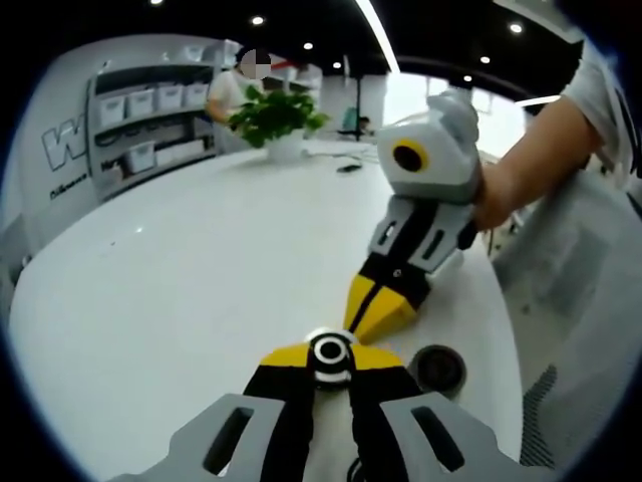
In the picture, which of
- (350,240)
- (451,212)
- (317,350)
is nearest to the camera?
(317,350)

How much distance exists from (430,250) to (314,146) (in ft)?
4.17

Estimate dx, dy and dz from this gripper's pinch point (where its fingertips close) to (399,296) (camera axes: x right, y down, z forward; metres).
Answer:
(0.046, -0.024, 0.023)

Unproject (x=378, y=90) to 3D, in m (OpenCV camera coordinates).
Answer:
(1.223, -3.723, 3.987)

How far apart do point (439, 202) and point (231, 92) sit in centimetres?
160.5

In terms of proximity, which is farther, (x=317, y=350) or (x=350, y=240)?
(x=350, y=240)

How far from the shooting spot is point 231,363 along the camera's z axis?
0.408 feet

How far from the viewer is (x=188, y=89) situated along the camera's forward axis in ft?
4.39

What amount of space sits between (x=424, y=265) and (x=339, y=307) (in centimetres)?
7.9

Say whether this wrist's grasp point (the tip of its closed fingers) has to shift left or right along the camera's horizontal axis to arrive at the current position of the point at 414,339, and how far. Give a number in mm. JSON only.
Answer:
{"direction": "right", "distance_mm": 65}

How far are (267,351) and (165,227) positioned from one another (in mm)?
319

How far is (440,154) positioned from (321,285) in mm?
151

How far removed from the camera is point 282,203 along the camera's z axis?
1.246 ft

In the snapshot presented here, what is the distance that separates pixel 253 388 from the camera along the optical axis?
66mm

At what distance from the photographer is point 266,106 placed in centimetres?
58.1

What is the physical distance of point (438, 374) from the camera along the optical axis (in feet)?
0.33

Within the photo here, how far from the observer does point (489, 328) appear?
145 millimetres

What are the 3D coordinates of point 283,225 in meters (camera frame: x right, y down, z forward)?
(-0.064, -0.032, 0.304)

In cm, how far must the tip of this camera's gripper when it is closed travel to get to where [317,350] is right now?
1.0

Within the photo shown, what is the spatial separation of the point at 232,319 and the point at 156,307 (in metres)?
0.09

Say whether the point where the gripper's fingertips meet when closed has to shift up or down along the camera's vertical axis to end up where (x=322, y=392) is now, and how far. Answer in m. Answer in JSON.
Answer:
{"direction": "down", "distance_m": 0.033}

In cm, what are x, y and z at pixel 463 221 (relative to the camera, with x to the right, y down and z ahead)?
(9.9, -1.9, 13.1)

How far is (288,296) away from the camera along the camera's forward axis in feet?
0.61

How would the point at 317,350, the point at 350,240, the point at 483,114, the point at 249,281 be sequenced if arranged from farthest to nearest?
the point at 483,114 → the point at 350,240 → the point at 249,281 → the point at 317,350

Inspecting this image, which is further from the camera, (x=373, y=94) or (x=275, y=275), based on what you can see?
(x=373, y=94)

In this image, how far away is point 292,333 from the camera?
151 millimetres

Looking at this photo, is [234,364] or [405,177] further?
[405,177]
